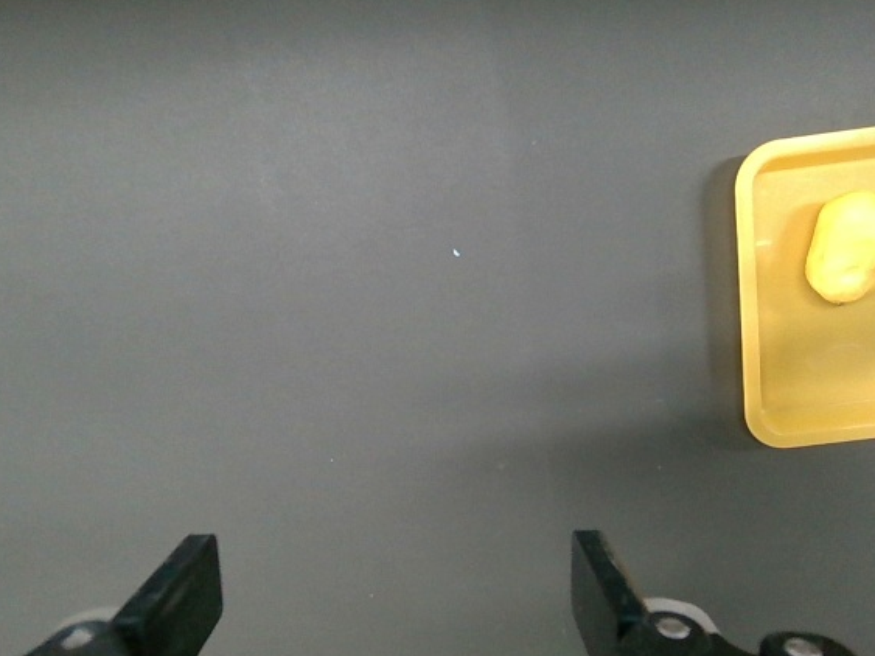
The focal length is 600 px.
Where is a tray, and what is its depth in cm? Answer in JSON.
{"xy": [832, 372], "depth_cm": 53.8}
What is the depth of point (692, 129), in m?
0.510
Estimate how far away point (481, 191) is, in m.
0.524
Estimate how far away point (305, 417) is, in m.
0.564
